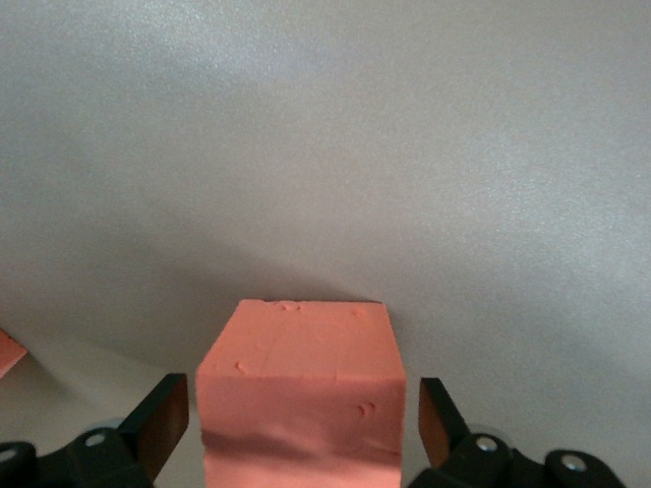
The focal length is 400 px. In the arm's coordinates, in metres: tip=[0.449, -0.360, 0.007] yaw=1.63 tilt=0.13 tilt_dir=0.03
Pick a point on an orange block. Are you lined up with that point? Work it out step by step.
Orange block: pixel (297, 391)
Where the gripper would land: (303, 397)
Error right in the image ≈ 0.002 m
Error up in the image ≈ 0.030 m
Image right, in the arm's axes = (cos(yaw), sin(yaw)) = (cos(1.63), sin(1.63)) = (-0.059, 0.998)
Image up, in the arm's axes = (-sin(yaw), cos(yaw)) = (-0.998, -0.059)
Move = error right × image right + error up × image up = 0.002 × (-0.059, 0.998) + 0.030 × (-0.998, -0.059) = (-0.030, 0.000) m
New position = tip + move = (0.449, -0.360) + (-0.030, 0.000) = (0.419, -0.360) m
Distance to move = √((-0.030)² + 0.000²) = 0.030 m
Lined up (within 0.02 m)? 0.030 ≥ 0.02, so no
